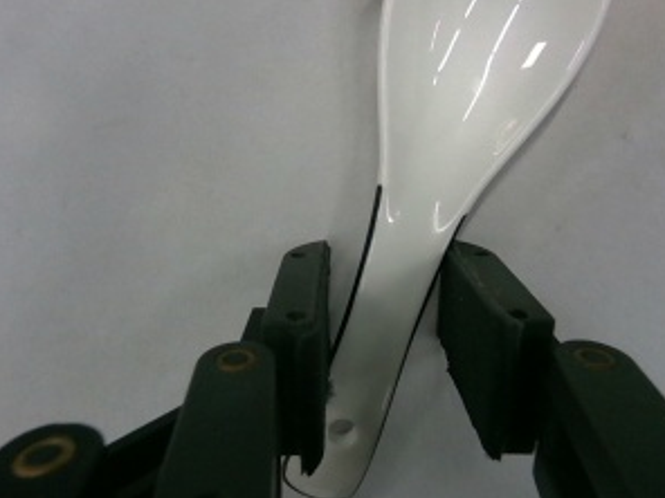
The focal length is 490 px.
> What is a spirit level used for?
It is used to check whether a surface is perfectly horizontal or vertical.
> Tell me the distance from the camera to the point at (515,312). (Unit: m)
0.071 metres.
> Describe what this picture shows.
A glossy white spoon with dark edging on its handle lies between the two dark jaws of a gripper on a plain pale surface.
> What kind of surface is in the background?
A plain, light grey surface
> The point at (21,382) is how far from the white ceramic spoon located at (477,79), in m?
0.117 metres.
> Relative to the camera, is the white ceramic spoon located at (477,79) farther off than the point at (21,382)?
No.
> Range to the point at (434,113), in m?
0.088 metres.
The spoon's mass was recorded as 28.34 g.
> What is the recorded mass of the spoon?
28.34 g
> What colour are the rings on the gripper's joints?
The rings are a brassy gold colour.
